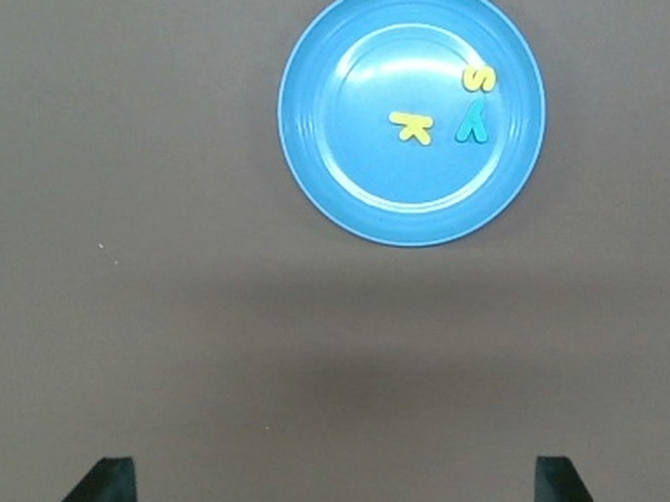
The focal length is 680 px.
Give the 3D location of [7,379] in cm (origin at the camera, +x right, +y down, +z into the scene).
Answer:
(-27.1, 10.6, 58.3)

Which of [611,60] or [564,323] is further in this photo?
[564,323]

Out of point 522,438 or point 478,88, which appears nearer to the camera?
point 478,88

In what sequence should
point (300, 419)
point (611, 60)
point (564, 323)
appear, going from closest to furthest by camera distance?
1. point (611, 60)
2. point (564, 323)
3. point (300, 419)

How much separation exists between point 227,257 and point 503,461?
0.28 meters

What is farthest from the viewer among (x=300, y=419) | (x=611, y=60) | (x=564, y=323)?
(x=300, y=419)

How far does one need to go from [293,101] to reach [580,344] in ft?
0.97

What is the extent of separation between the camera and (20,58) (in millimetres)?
537

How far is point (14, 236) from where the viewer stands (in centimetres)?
56.2

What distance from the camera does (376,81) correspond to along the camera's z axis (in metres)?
0.51

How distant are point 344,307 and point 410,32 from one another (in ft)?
0.72

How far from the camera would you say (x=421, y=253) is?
20.97 inches

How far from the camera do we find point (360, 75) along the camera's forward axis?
507 mm

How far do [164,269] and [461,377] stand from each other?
254 mm

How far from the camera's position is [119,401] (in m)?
0.58

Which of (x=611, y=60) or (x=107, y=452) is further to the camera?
(x=107, y=452)

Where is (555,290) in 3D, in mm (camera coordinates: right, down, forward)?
(175, 31, 527)

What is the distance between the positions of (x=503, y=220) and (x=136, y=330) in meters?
0.31

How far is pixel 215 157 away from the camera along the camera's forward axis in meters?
0.54

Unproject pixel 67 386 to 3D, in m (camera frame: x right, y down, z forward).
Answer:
(-0.221, 0.111, 0.580)

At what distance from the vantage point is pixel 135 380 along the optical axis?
1.880ft

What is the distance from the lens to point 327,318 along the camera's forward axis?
1.799 feet

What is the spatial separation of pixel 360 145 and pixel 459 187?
0.08m
